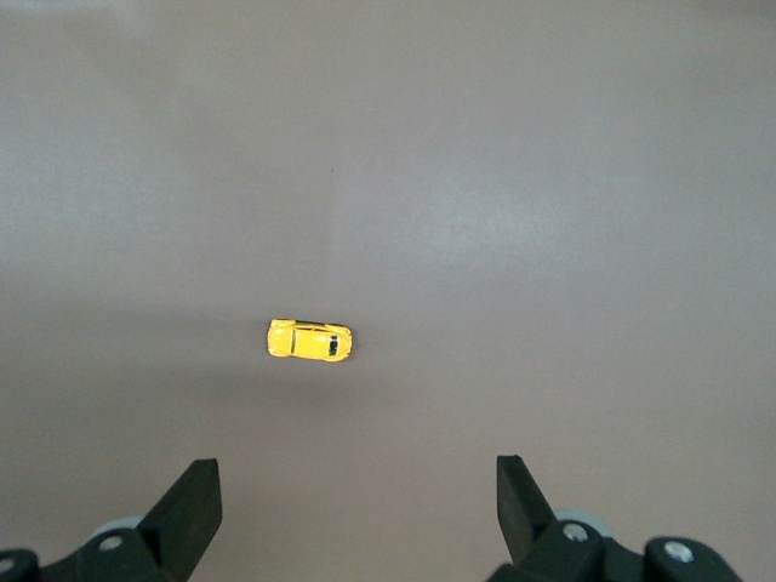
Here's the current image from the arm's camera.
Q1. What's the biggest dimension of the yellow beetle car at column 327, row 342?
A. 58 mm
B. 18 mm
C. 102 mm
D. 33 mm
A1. C

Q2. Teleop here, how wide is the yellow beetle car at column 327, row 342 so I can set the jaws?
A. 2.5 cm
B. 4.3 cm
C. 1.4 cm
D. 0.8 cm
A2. B

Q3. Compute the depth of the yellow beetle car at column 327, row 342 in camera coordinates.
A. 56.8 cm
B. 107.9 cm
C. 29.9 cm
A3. A

